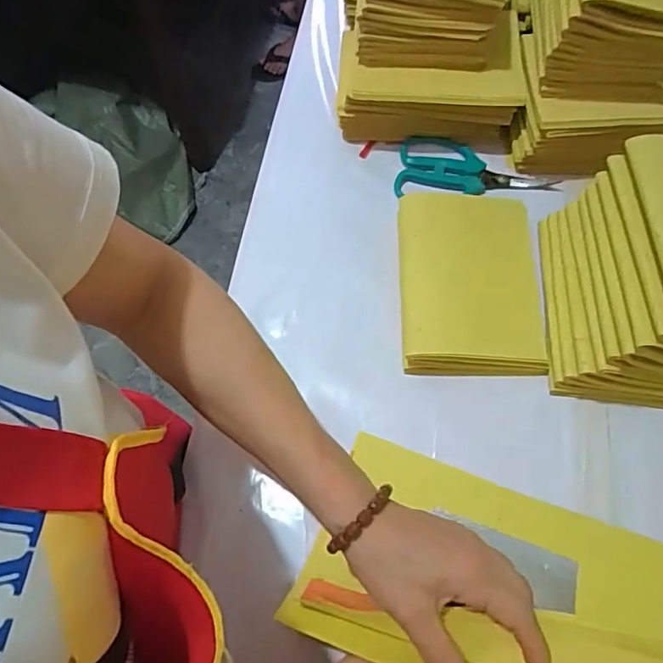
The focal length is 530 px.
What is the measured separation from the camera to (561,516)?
39.8cm

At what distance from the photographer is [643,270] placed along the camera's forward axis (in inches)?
14.46

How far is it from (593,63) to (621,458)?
334mm

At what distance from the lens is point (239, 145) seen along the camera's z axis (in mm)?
1706

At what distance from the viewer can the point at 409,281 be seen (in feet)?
1.466

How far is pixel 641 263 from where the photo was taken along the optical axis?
0.370 metres

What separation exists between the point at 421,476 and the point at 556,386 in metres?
0.129

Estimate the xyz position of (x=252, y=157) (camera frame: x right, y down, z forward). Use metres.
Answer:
(-0.258, -0.565, 1.703)

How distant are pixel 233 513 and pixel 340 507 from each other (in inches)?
5.24

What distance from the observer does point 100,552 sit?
193mm

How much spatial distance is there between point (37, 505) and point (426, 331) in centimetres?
31.4

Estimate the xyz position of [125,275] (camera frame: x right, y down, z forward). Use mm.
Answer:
(-112, -31, 287)

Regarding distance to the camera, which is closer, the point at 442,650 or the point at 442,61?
the point at 442,650

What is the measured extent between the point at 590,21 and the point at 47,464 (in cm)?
47.4

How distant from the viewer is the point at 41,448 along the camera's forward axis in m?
0.170

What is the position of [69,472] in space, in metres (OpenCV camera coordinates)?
(-0.088, 0.047, 0.180)

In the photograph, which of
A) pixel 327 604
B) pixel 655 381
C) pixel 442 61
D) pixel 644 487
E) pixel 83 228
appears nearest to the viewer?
pixel 83 228

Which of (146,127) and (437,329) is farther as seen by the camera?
(146,127)

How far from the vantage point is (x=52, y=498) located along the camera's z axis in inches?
6.88

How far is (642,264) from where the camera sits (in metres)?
0.369

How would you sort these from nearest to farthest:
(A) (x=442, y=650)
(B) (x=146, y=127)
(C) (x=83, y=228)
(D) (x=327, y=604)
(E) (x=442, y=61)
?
(C) (x=83, y=228) → (A) (x=442, y=650) → (D) (x=327, y=604) → (E) (x=442, y=61) → (B) (x=146, y=127)

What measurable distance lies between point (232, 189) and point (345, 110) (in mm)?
1235

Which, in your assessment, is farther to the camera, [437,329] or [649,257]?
[437,329]
